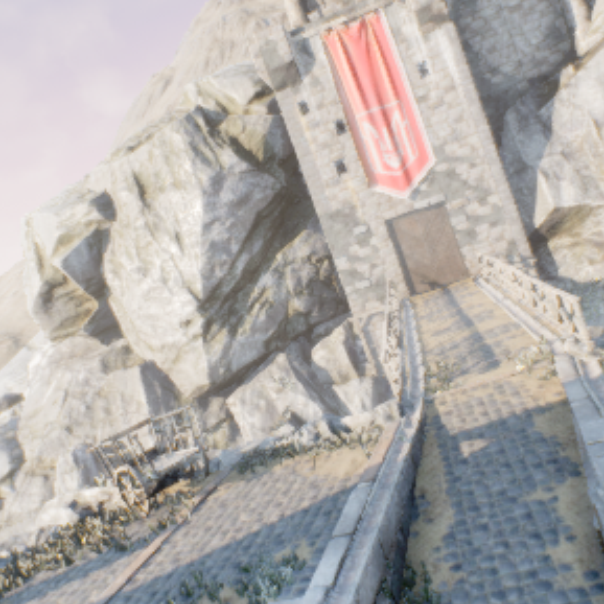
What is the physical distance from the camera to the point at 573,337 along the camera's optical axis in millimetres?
15299

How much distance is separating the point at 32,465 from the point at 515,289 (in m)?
26.6

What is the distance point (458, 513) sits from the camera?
11.4 m

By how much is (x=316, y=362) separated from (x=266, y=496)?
71.5ft

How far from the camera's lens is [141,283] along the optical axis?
3599cm

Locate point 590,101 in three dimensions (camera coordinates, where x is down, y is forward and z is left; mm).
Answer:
(-9497, 31552, -13471)

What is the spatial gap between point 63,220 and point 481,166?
23787 millimetres

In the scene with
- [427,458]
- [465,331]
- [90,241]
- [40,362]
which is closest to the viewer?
[427,458]

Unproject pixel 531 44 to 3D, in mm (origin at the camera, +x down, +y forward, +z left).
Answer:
(-13085, 33761, -11560)

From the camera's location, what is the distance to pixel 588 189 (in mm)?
31053

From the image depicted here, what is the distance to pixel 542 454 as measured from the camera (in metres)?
12.1

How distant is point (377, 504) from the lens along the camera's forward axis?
1097 cm

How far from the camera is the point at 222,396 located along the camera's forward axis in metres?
35.6

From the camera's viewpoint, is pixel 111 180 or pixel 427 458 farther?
pixel 111 180

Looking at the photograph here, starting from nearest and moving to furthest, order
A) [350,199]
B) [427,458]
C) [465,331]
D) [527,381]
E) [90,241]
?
[427,458], [527,381], [465,331], [350,199], [90,241]

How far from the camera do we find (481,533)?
1075 centimetres

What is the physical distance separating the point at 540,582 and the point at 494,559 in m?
0.83

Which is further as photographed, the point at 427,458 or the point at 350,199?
the point at 350,199

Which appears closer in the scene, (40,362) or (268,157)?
(268,157)

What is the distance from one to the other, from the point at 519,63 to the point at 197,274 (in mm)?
19579

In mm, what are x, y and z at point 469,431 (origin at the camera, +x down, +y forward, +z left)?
(2565, 13694, -3322)

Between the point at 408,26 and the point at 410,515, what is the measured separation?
2621 centimetres

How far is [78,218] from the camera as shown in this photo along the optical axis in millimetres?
38561
